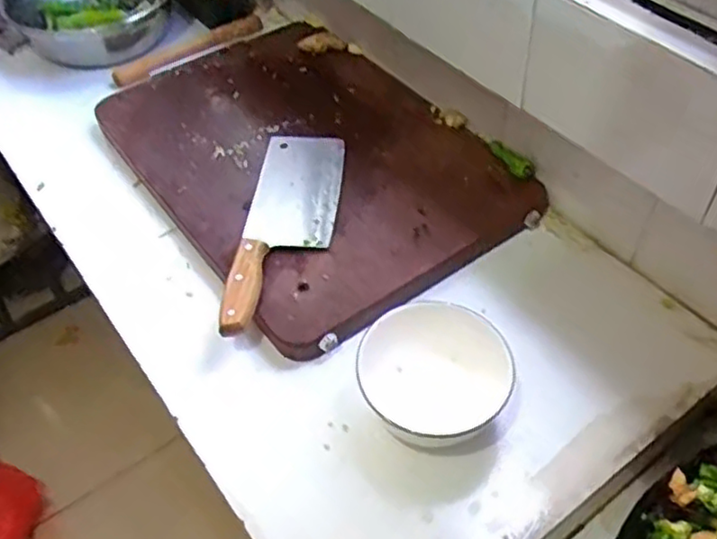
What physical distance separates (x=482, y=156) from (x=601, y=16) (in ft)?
1.03

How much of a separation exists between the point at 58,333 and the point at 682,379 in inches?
54.77

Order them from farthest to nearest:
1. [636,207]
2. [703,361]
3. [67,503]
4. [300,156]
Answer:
[67,503]
[300,156]
[636,207]
[703,361]

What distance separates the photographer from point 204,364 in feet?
2.33

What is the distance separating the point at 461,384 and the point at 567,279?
18.0 centimetres

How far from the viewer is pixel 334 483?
609mm

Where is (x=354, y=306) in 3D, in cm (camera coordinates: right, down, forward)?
(-0.4, 3.7, 69.1)

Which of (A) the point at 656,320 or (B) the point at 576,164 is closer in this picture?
(A) the point at 656,320

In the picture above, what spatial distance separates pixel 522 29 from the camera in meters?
0.62

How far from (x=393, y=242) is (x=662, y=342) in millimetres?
289

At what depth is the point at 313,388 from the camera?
65.7 centimetres

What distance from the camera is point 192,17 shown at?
114.6cm

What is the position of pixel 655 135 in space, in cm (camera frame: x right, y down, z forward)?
(26.3, -11.9, 62.0)

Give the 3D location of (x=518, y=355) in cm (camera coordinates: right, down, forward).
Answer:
(15.5, 8.3, 67.9)

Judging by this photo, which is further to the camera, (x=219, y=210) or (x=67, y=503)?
(x=67, y=503)

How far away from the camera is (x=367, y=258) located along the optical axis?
0.73m

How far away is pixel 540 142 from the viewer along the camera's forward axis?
80.7 centimetres

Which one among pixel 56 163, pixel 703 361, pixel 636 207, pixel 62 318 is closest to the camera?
pixel 703 361

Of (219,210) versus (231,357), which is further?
(219,210)

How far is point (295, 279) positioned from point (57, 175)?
0.46 meters

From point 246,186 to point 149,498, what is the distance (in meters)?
0.95

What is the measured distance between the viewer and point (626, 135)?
621 mm

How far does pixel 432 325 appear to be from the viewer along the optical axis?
0.65 meters
